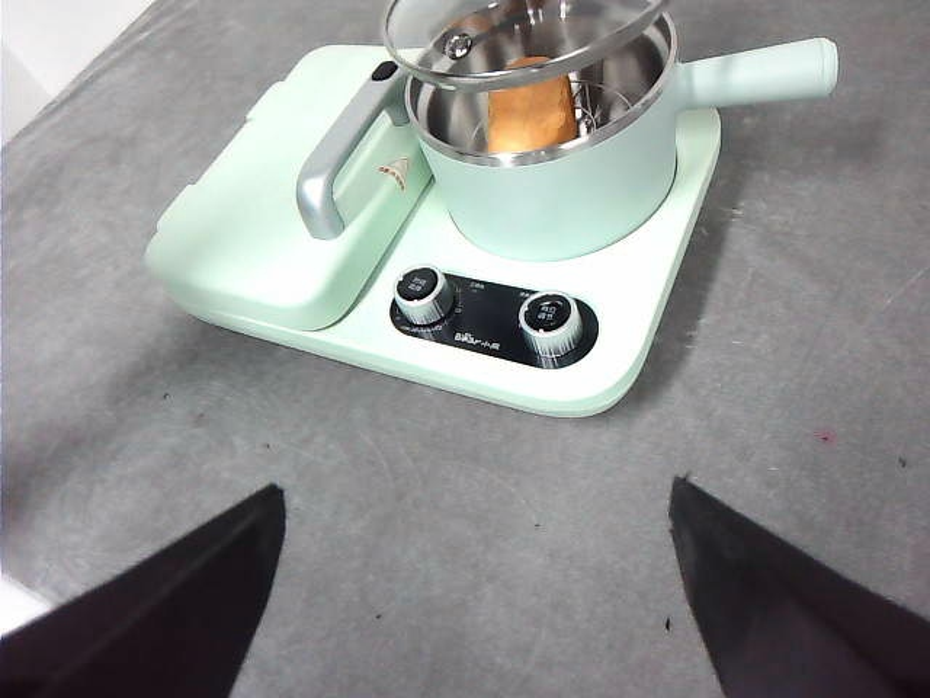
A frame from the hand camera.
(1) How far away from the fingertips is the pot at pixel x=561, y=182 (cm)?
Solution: approx. 26.1 centimetres
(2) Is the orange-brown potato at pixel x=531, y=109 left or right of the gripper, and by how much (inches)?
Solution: right 1.2 inches
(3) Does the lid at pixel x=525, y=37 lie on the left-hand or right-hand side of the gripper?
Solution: right
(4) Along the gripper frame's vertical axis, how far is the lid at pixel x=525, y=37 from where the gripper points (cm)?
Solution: up 10.4 centimetres
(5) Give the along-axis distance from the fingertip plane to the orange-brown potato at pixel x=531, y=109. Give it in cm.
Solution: approx. 28.2 centimetres
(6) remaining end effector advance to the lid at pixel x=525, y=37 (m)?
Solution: approx. 0.348 metres
